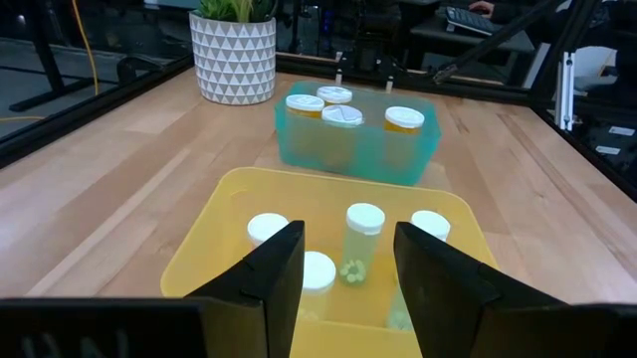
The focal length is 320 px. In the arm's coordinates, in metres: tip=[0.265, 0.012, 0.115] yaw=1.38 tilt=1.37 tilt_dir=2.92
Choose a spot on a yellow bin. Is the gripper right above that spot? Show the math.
Yellow bin: at (311, 198)
Going straight down, the gripper lands: below the picture
Error right in the picture ~ -0.009 m
Error up in the picture ~ 0.136 m
Picture right, in the arm's axes = (cos(yaw), sin(yaw)) = (cos(1.38), sin(1.38)) = (0.190, 0.982)
Picture up, in the arm's axes = (-sin(yaw), cos(yaw)) = (-0.982, 0.190)
Move = error right * picture right + error up * picture up = -0.009 * (0.190, 0.982) + 0.136 * (-0.982, 0.190) = (-0.135, 0.017) m
Goal = tip + move = (0.265, 0.012) + (-0.135, 0.017) = (0.130, 0.029) m
Distance to move = sqrt((-0.135)**2 + 0.017**2) = 0.136 m
Lined up (within 0.02 m)? 0.136 >= 0.02, so no
